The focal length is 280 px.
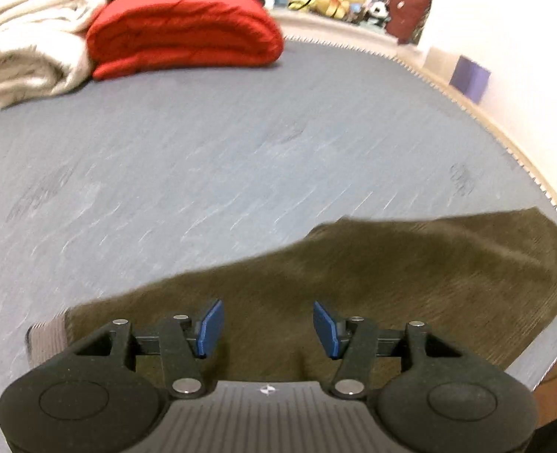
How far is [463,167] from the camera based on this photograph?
53.7 cm

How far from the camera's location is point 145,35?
53.8cm

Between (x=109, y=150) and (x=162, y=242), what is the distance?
0.227m

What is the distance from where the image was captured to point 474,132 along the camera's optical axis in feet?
2.500

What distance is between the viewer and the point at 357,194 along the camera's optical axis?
0.384 metres

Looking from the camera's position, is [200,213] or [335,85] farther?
[335,85]

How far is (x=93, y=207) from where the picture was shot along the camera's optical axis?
295 mm

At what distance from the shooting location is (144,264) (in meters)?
0.258

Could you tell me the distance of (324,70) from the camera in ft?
2.705

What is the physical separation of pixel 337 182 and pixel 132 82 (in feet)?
1.970

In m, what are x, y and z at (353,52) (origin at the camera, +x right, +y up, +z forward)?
(0.385, 0.879, 1.158)

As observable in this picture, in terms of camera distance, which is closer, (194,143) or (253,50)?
(194,143)

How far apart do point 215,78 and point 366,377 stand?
2.394 ft

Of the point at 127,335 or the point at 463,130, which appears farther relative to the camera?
the point at 463,130

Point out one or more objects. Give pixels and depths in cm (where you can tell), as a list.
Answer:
- cream blanket (29, 53)
- folded red blanket (184, 31): 56.8 cm
- blue-grey mattress (203, 157): 38.9 cm
- lighter ribbed cuff (47, 337)

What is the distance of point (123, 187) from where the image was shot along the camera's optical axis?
1.071 ft

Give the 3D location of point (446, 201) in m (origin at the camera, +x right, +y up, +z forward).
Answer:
(0.295, 0.046, 0.420)

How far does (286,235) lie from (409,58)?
61.18 inches
